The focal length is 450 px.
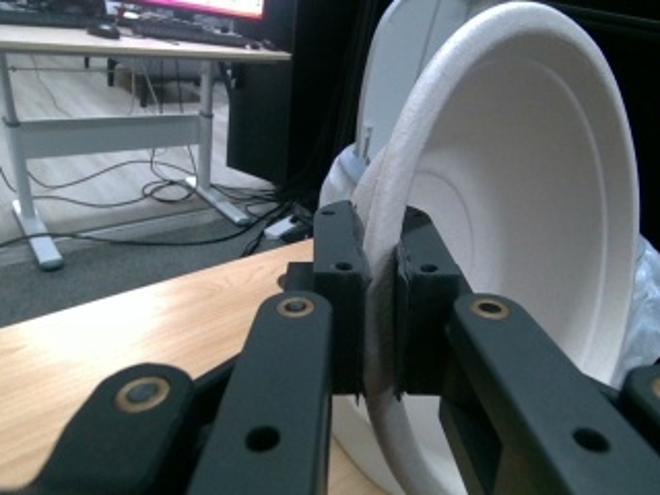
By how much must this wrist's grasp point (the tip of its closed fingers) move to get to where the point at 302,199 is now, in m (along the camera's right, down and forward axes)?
(-0.144, -0.234, 2.039)

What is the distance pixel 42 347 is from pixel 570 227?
1.560 ft

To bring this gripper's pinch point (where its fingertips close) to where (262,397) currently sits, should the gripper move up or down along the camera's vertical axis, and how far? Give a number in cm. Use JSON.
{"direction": "down", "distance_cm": 1.7}

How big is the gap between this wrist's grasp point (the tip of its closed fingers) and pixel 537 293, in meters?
0.119

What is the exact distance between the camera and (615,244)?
187mm

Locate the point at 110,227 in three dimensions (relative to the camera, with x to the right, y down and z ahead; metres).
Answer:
(-0.873, -0.078, 1.792)

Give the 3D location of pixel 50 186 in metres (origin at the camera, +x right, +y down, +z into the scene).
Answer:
(-1.243, -0.271, 2.003)

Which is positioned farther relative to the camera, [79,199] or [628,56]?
[79,199]

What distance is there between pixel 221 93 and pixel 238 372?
3459 millimetres

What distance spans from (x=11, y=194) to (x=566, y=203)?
2215 mm

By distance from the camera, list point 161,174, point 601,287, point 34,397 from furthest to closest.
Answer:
point 161,174, point 34,397, point 601,287

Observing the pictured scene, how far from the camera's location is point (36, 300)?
1.383 metres

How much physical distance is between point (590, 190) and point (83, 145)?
6.273ft

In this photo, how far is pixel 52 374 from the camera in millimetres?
420

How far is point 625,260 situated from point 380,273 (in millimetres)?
149

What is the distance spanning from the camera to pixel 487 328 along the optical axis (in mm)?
71

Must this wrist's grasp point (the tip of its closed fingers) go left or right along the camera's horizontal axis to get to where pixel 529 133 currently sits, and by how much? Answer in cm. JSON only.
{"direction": "right", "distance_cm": 6.6}

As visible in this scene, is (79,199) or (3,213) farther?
(79,199)

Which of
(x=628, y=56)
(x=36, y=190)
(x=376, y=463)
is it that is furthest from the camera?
(x=36, y=190)

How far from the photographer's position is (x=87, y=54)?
1.237 m

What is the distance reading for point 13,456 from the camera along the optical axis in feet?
1.145

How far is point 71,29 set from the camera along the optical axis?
1377 mm

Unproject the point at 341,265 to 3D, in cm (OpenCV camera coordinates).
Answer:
(0.2, 0.3, 8.5)

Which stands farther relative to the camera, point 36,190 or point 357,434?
point 36,190

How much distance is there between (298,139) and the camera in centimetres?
191.9

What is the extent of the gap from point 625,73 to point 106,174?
2.143m

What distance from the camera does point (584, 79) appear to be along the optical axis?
0.523 ft
